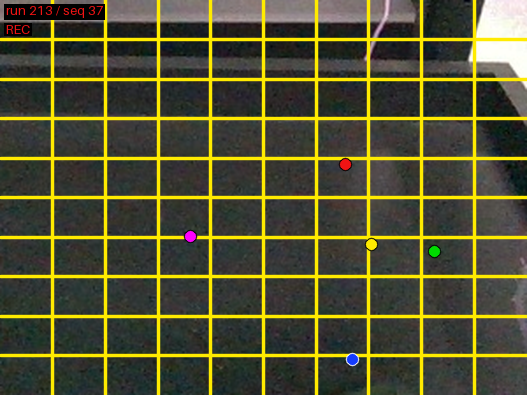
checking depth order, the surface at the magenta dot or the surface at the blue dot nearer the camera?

The surface at the blue dot.

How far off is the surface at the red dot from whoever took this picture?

79.2 cm.

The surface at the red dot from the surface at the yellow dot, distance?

12.7 cm.

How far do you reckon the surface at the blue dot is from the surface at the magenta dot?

19.4 cm.

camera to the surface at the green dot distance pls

69.7 cm.

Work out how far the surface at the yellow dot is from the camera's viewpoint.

69.6 cm.

